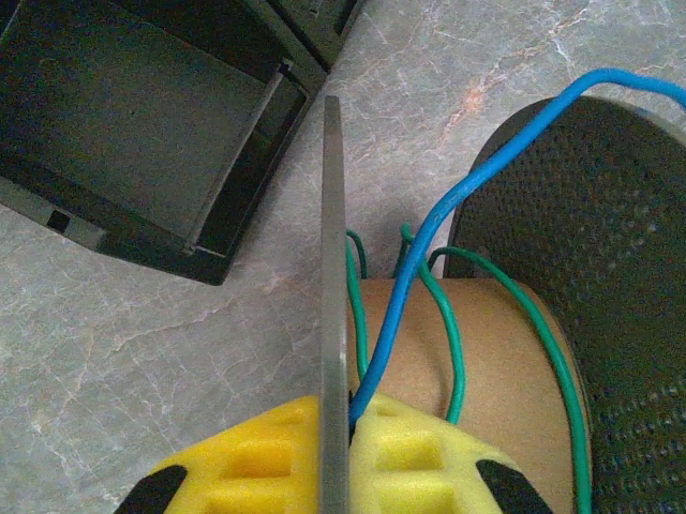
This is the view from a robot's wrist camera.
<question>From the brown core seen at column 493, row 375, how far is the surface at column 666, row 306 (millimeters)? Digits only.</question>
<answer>46</answer>
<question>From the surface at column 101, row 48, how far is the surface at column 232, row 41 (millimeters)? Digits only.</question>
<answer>84</answer>
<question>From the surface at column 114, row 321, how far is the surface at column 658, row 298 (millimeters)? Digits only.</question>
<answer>244</answer>
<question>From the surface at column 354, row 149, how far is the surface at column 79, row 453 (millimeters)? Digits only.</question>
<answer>231</answer>
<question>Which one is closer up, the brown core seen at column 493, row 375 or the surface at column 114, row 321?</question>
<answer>brown core seen at column 493, row 375</answer>
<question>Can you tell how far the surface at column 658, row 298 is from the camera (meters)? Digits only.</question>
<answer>0.105</answer>
